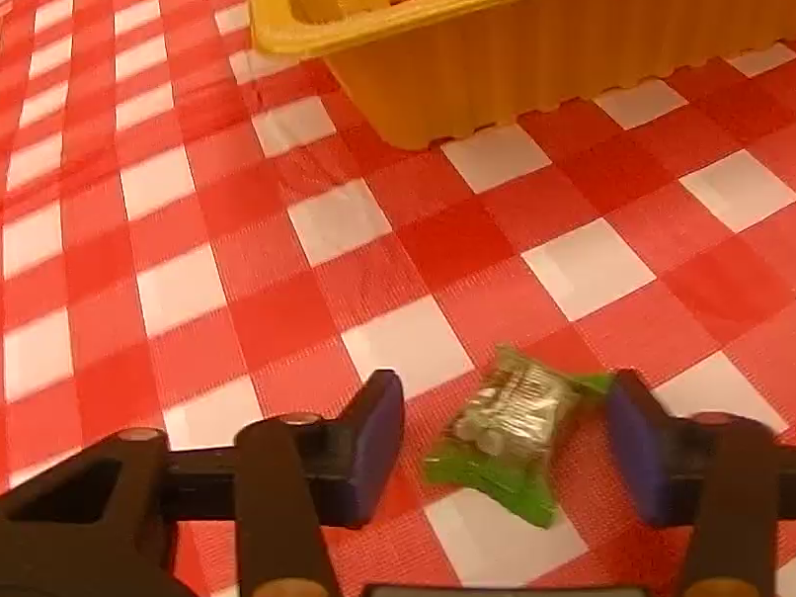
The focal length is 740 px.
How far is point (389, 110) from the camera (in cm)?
22.1
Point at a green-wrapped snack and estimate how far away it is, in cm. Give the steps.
Location: (496, 449)
Edges: (486, 495), (541, 363)
Apparent size = sqrt((541 - 486)^2 + (495 - 363)^2) = 143 px
True size: about 3.2 cm
Distance = focal length * true size / apparent size = 740 * 3.2 / 143 = 16.6 cm
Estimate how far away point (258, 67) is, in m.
0.290
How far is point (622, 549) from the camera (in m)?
0.143
